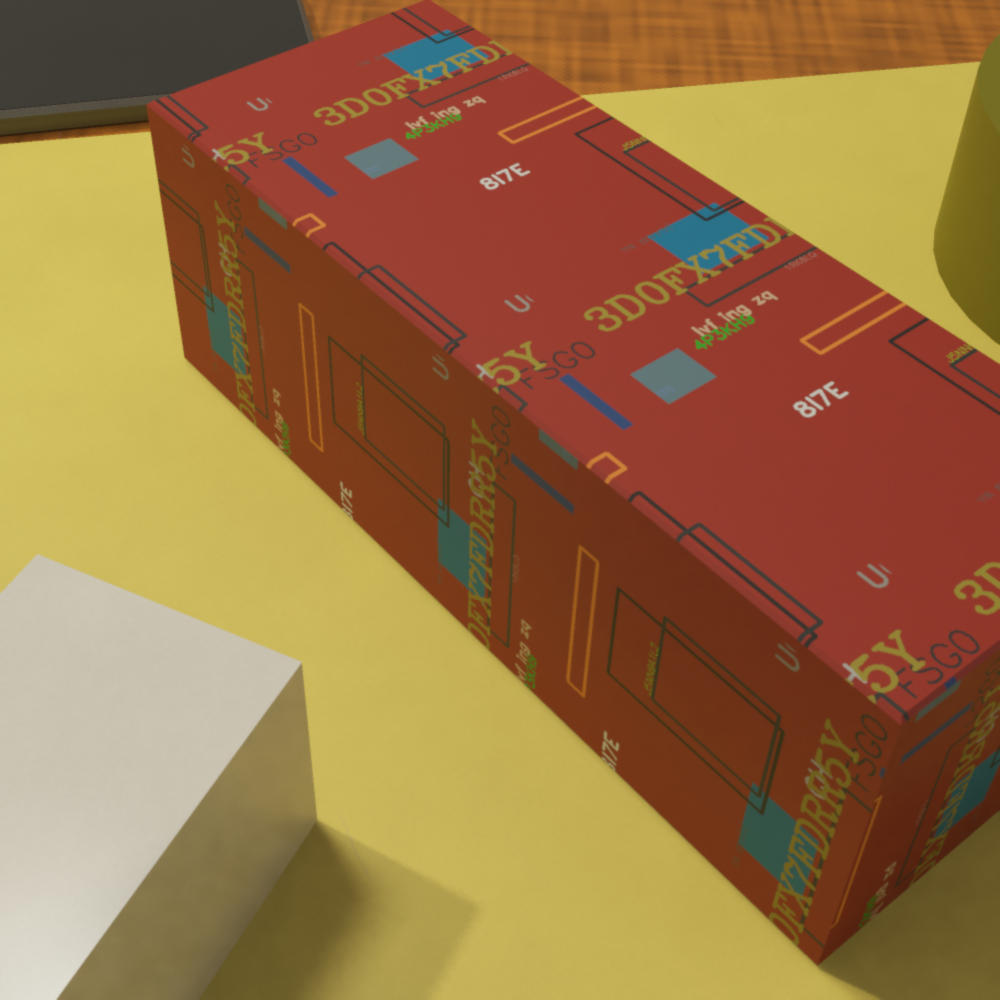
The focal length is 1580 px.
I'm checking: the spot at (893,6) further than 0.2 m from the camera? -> Yes.
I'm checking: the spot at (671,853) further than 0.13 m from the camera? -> Yes.
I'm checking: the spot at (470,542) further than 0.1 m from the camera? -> Yes.
